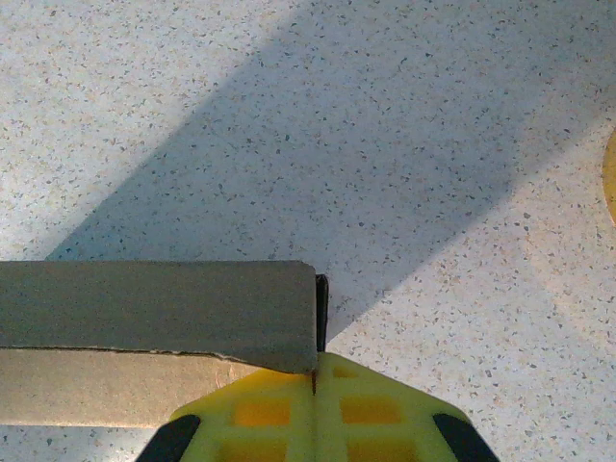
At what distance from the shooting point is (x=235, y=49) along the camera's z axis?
10.96 inches

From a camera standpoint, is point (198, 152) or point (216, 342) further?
point (198, 152)

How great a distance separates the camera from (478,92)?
26.6 centimetres

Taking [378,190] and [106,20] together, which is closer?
[378,190]

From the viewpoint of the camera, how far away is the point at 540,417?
22.6 centimetres

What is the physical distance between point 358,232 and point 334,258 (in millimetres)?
24

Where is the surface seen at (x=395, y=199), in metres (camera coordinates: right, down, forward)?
(0.058, -0.024, 0.253)

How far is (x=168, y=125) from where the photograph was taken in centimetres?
26.8

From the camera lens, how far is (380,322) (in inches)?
9.41

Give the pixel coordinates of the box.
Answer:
(154, 304)

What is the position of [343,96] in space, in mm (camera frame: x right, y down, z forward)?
(24, -99, 269)

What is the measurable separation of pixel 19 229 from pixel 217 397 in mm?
264

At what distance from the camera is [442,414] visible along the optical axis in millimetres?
63

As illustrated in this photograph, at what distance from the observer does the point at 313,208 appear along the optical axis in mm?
254

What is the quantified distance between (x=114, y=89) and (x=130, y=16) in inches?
2.42

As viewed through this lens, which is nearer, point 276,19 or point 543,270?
point 543,270

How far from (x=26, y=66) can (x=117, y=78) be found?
0.236 feet

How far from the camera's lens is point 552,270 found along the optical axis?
24.2 cm
